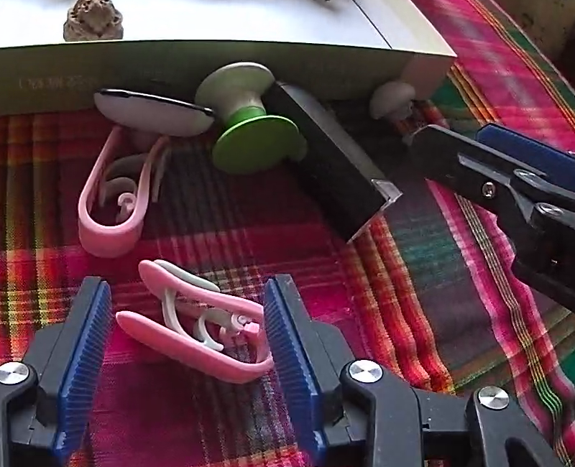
Input: Estimate, in the real 3D scene, the distance from the point at (120,177) to the point at (143,31).
Output: ~9.7 cm
Input: Which is closest to the camera between the point at (208,111) and the point at (151,16)?
Output: the point at (208,111)
Input: Say the depth of the point at (120,177).
Output: ~14.5 cm
Input: What's the z-distance of the point at (143,31) from the camera?
Output: ~19.6 cm
